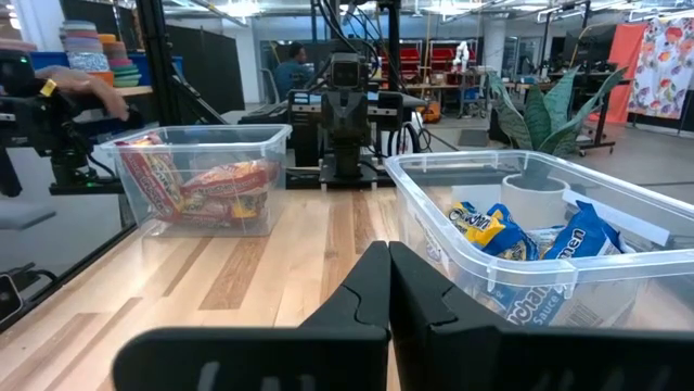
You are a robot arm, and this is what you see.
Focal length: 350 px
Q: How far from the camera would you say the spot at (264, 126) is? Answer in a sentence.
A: The spot at (264, 126) sits about 657 mm away.
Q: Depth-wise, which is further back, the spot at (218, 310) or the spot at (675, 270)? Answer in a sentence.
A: It's the spot at (218, 310).
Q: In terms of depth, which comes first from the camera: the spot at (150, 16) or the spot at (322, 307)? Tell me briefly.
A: Going with the spot at (322, 307).
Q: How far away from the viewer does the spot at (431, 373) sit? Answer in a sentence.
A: The spot at (431, 373) sits about 62 mm away.
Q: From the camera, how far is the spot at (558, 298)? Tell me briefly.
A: 215 mm or so.
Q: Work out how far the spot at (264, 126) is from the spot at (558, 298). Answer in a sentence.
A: It's about 564 mm.
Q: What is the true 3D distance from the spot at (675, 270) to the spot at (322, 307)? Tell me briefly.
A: 208 mm or so.
